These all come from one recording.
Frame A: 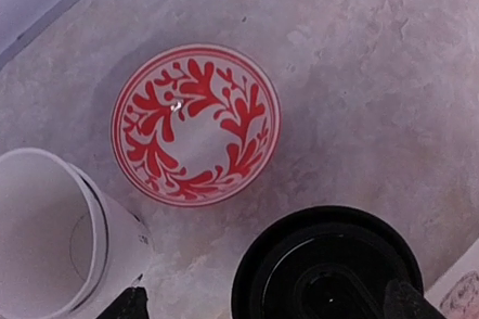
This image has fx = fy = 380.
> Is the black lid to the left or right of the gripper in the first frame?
Right
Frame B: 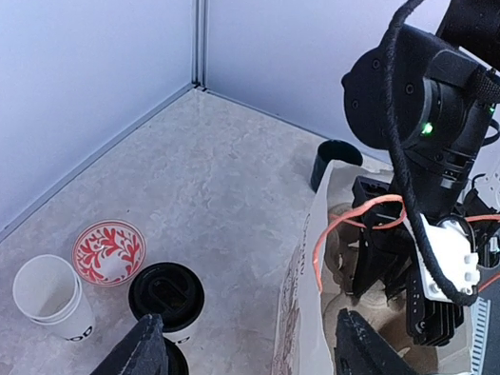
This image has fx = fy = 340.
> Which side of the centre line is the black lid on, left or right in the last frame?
Left
